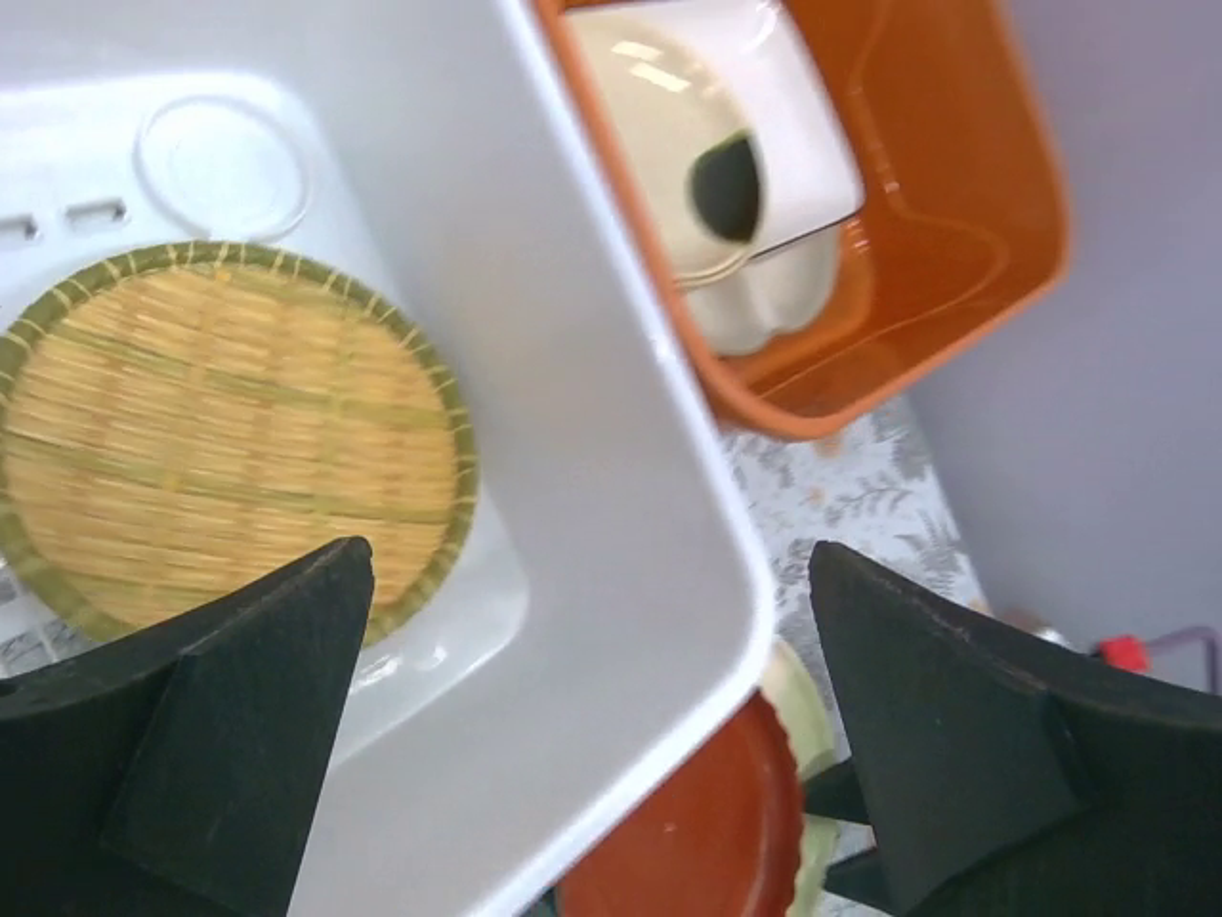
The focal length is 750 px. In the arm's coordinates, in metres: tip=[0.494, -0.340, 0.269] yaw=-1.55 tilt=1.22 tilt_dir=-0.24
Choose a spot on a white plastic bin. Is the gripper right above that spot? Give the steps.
White plastic bin: pixel (596, 631)
Where the gripper would land: (313, 608)
Offset right in the image ≈ 0.113 m
Offset up in the image ≈ -0.007 m
Image right, in the arm's axes = (cos(yaw), sin(yaw)) = (cos(-1.55), sin(-1.55)) = (0.021, -1.000)
Image up, in the arm's axes = (-sin(yaw), cos(yaw)) = (1.000, 0.021)
Move = offset right · image right + offset up · image up = 0.113 · (0.021, -1.000) + (-0.007) · (1.000, 0.021) = (-0.005, -0.113) m
Target = tip + move = (0.494, -0.340) + (-0.005, -0.113) = (0.489, -0.453) m
Distance to move = √((-0.005)² + (-0.113)²) = 0.113 m
Lined up (within 0.02 m)? 0.113 ≥ 0.02, so no
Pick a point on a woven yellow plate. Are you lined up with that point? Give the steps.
Woven yellow plate: pixel (222, 409)
Where the gripper would land: (313, 608)
Offset right in the image ≈ -0.044 m
Offset up in the image ≈ 0.077 m
Image right, in the arm's axes = (cos(yaw), sin(yaw)) = (cos(-1.55), sin(-1.55)) = (0.021, -1.000)
Image up, in the arm's axes = (-sin(yaw), cos(yaw)) = (1.000, 0.021)
Move = offset right · image right + offset up · image up = -0.044 · (0.021, -1.000) + 0.077 · (1.000, 0.021) = (0.076, 0.046) m
Target = tip + move = (0.494, -0.340) + (0.076, 0.046) = (0.570, -0.294) m
Distance to move = √(0.076² + 0.046²) = 0.089 m
Lined up (within 0.02 m)? 0.089 ≥ 0.02, so no
